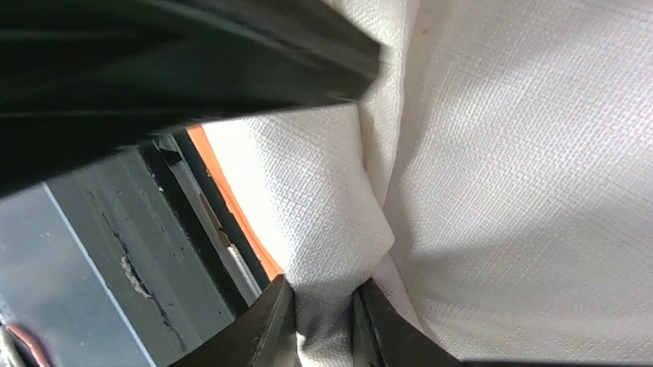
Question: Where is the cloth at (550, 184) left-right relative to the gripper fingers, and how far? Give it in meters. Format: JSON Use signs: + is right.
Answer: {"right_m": 0.052}

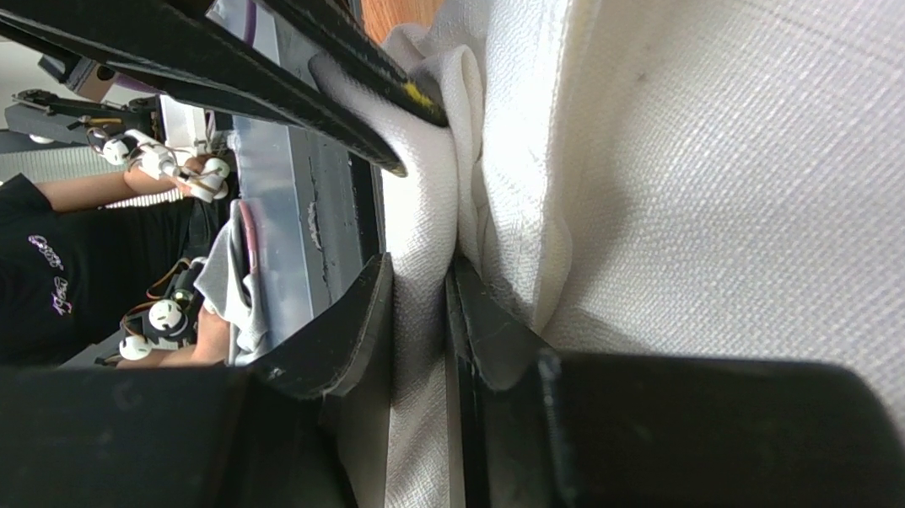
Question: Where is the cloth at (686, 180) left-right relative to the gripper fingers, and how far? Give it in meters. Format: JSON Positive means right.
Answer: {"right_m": 0.042}

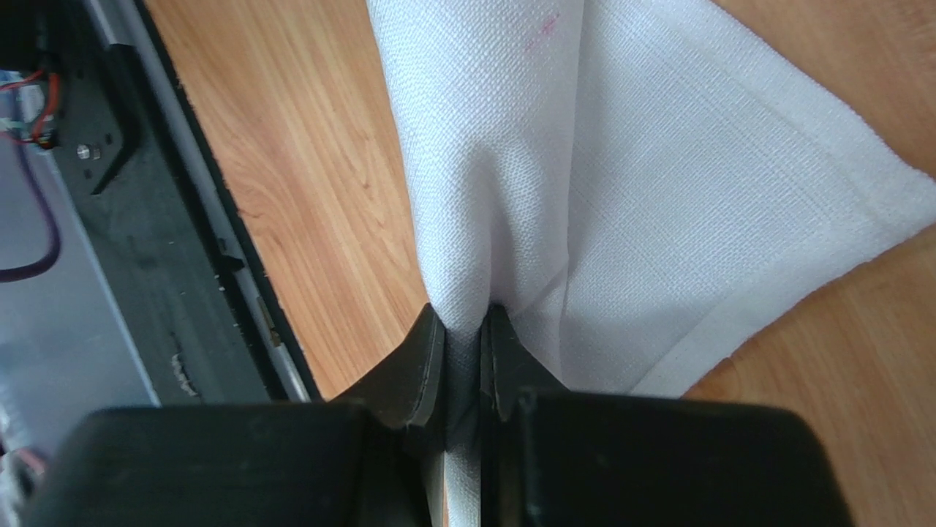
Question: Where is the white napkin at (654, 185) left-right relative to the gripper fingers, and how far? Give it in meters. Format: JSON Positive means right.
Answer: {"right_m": 0.051}

